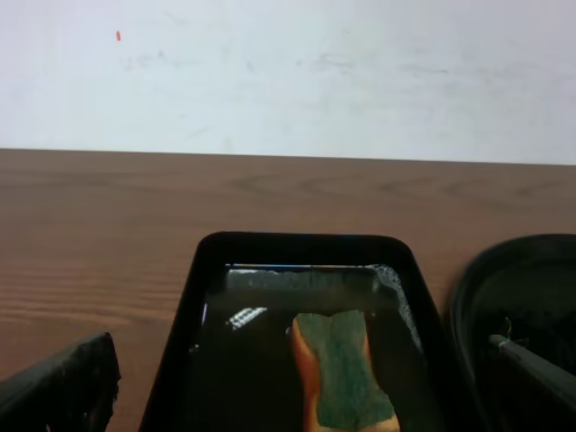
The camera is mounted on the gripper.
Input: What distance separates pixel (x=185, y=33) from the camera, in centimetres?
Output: About 51.8 centimetres.
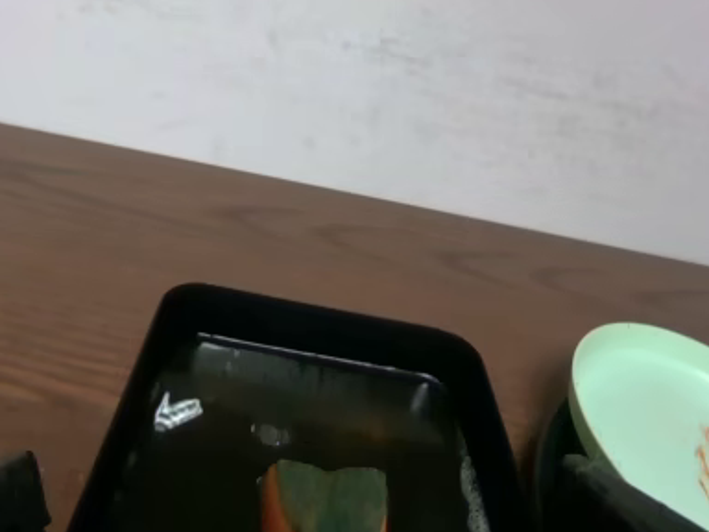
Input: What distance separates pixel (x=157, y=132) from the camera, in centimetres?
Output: About 57.1 centimetres.
